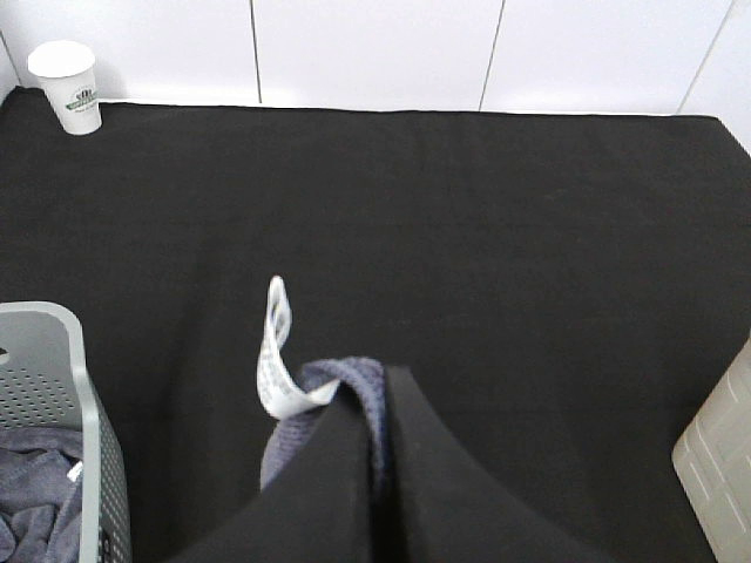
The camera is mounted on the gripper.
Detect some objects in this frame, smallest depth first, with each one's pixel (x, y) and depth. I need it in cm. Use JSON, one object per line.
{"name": "gray plastic basket", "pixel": [45, 380], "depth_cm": 51.7}
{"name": "white paper cup", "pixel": [63, 68], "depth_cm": 90.1}

